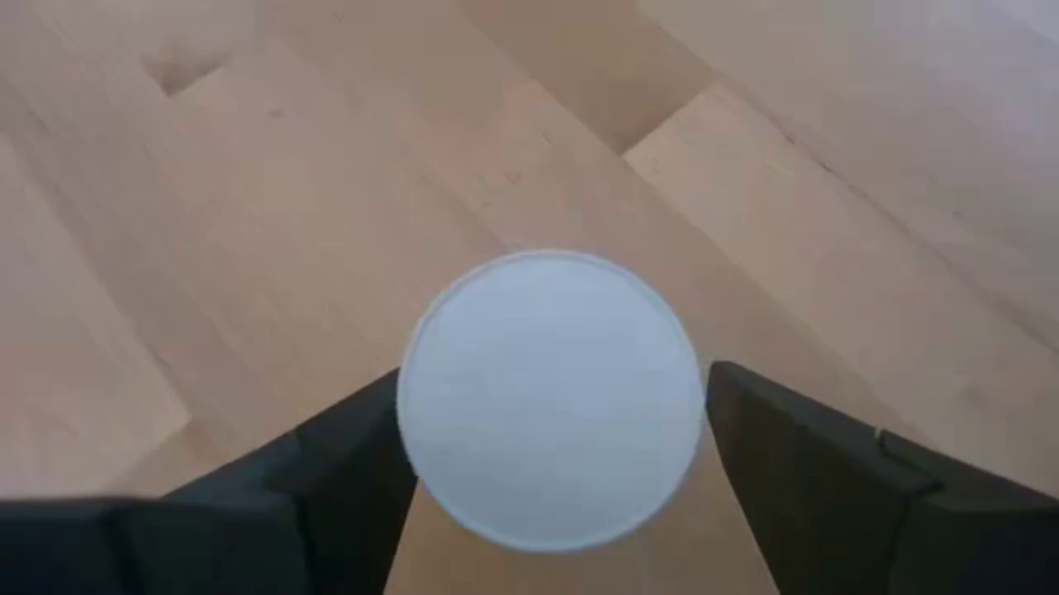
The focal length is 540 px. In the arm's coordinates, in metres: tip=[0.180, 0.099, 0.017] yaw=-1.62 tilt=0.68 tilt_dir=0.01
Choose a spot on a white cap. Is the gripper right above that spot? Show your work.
White cap: at (551, 394)
Going straight down, the gripper lands at: (581, 387)
Error right in the picture ≈ -0.006 m
Error up in the picture ≈ -0.005 m
Picture right, in the arm's axes = (cos(yaw), sin(yaw)) = (cos(-1.62), sin(-1.62)) = (-0.049, -0.999)
Picture up, in the arm's axes = (-sin(yaw), cos(yaw)) = (0.999, -0.049)
Move = error right × picture right + error up × picture up = -0.006 × (-0.049, -0.999) + (-0.005) × (0.999, -0.049) = (-0.005, 0.006) m
New position = tip + move = (0.180, 0.099) + (-0.005, 0.006) = (0.175, 0.105) m
Distance to move = √((-0.005)² + 0.006²) = 0.008 m
Lined up (within 0.02 m)? 0.008 < 0.02, so yes
